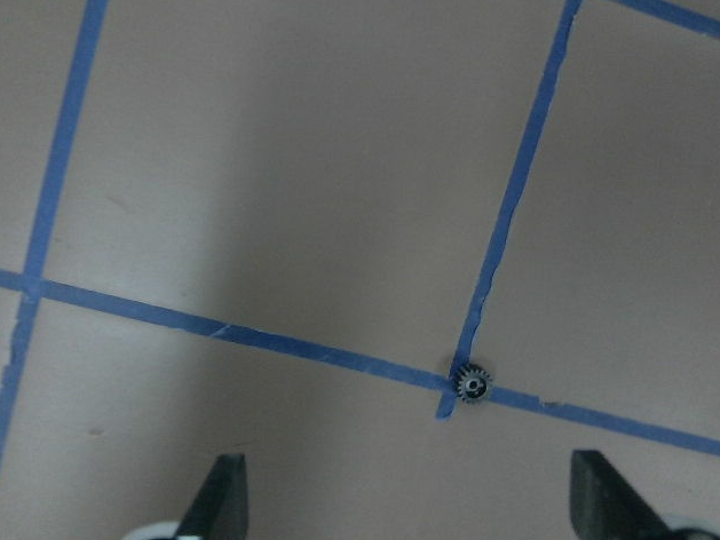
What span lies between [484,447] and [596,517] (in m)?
0.200

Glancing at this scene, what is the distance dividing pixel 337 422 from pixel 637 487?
0.644 ft

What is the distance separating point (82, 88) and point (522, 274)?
261 millimetres

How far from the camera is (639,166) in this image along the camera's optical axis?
30.9 centimetres

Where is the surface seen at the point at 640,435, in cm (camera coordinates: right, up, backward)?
(17.5, -10.3, -32.9)

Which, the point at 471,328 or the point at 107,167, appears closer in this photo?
the point at 107,167

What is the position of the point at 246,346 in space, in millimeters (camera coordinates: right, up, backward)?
(-64, -43, -302)

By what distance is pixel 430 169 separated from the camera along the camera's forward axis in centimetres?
29.9

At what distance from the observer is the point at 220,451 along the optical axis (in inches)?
12.11

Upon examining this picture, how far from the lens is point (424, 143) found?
0.974 ft

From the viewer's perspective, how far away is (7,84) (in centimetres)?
27.6

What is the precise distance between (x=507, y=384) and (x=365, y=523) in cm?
12.0

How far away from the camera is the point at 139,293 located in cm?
29.3

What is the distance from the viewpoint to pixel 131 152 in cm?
28.5

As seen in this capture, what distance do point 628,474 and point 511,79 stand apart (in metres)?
0.253

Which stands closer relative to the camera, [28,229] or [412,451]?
[28,229]

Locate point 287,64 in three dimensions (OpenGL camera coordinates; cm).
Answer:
(-3.9, 11.0, -28.6)

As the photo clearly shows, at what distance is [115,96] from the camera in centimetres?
28.1

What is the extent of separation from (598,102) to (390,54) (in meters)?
0.122

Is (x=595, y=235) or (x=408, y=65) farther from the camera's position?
(x=595, y=235)

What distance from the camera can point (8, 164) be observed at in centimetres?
28.0
